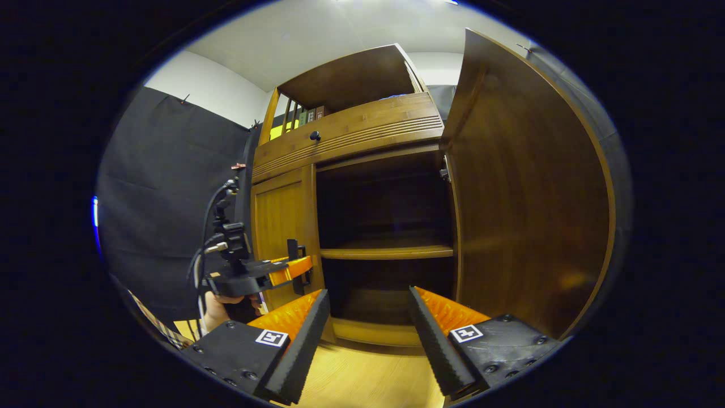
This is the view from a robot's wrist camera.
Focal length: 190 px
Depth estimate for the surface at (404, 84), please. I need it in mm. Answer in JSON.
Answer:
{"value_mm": 657}
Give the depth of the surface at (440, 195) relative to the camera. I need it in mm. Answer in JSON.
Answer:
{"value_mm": 606}
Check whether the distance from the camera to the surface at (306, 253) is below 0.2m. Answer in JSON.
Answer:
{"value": false}
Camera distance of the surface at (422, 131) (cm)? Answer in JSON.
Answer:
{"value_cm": 31.4}
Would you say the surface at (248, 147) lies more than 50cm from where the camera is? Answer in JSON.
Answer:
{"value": true}
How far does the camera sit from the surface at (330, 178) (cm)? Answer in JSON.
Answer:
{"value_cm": 52.6}
